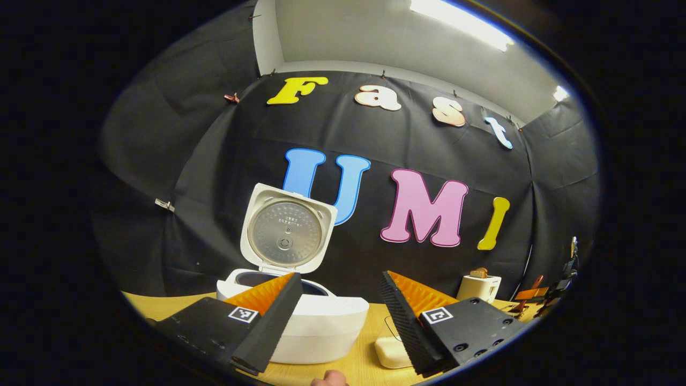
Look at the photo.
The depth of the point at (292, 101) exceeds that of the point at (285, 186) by 4.6 inches.
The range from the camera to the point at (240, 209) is 23.9 inches.
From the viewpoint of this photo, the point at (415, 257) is 22.7 inches away.
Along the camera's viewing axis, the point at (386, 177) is 24.4 inches out.
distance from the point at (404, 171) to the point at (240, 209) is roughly 26.5 inches
